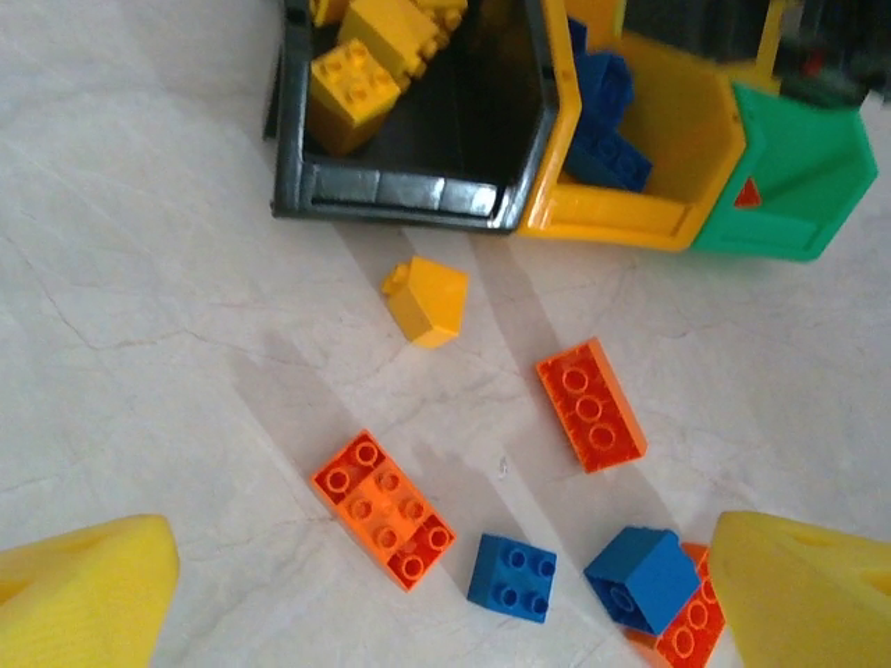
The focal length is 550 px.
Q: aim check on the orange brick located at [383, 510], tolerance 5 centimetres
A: No.
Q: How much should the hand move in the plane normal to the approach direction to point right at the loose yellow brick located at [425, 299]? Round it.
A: 1 centimetre to the left; 2 centimetres down.
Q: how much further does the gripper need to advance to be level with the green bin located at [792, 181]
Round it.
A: 32 centimetres.
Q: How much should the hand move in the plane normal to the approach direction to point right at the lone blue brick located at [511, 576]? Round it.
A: 3 centimetres to the right; 13 centimetres down.
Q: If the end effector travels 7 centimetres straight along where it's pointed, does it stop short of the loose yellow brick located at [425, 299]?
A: Yes.
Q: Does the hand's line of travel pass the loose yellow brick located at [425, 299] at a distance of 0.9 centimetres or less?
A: No.
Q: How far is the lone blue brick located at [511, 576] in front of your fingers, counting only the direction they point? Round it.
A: 10 centimetres.
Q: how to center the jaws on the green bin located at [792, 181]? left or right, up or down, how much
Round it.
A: 25 centimetres to the right; 0 centimetres up.
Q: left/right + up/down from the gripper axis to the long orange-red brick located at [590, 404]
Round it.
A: 8 centimetres to the right; 8 centimetres down.
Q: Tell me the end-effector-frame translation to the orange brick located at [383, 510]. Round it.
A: Move 2 centimetres to the left, 9 centimetres down and 11 centimetres forward.
